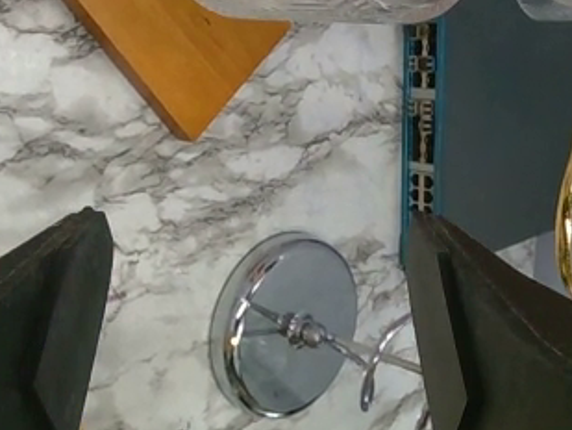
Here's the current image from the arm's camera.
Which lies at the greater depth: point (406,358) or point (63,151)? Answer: Point (406,358)
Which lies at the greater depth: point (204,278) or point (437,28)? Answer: Point (437,28)
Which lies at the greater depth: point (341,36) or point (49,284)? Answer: Point (341,36)
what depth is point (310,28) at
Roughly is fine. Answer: 0.57m
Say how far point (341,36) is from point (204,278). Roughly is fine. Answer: 0.23m
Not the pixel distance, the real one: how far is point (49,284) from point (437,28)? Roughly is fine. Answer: 0.56m
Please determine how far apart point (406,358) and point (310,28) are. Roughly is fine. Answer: 0.34m
